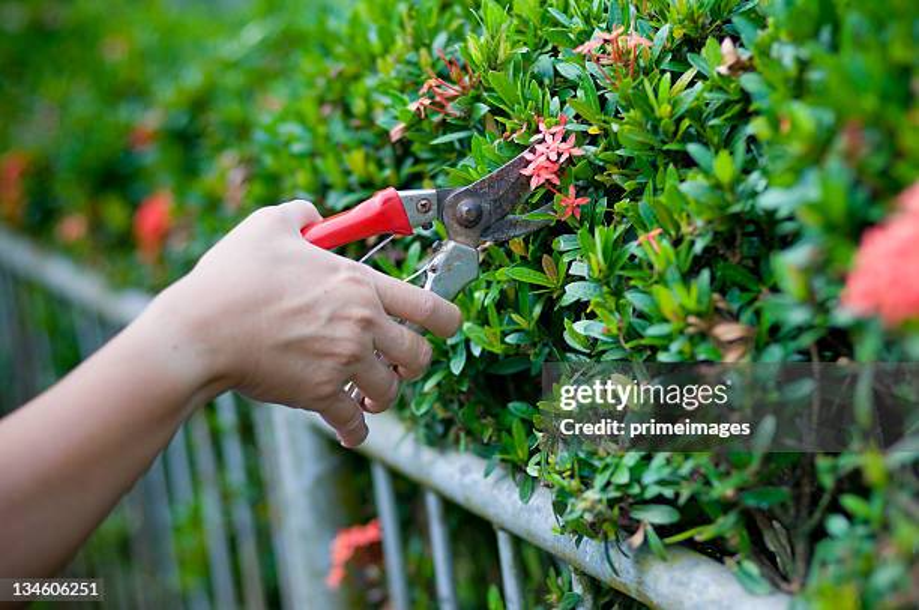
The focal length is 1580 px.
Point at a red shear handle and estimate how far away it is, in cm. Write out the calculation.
Location: (361, 221)
Opposite edges: (304, 238), (404, 208)
Span in pixels = √((404 − 304)² + (238 − 208)²) = 104 px
True span ≈ 5.3 cm
Distance = focal length × true span ÷ span in pixels = 1580 × 5.3 ÷ 104 = 80.5 cm
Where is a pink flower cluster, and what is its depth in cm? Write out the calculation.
Location: (553, 163)
Opposite edges: (542, 119), (565, 218)
Span in pixels = √((565 − 542)² + (218 − 119)²) = 102 px
True span ≈ 4.9 cm
Distance = focal length × true span ÷ span in pixels = 1580 × 4.9 ÷ 102 = 75.9 cm
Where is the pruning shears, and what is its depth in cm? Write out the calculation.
Location: (454, 212)
Opposite edges: (304, 236), (550, 206)
Span in pixels = √((550 − 304)² + (236 − 206)²) = 248 px
True span ≈ 12.4 cm
Distance = focal length × true span ÷ span in pixels = 1580 × 12.4 ÷ 248 = 79.0 cm
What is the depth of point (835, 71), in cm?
60.1
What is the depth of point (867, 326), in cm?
60.8
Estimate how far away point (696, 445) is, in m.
0.702
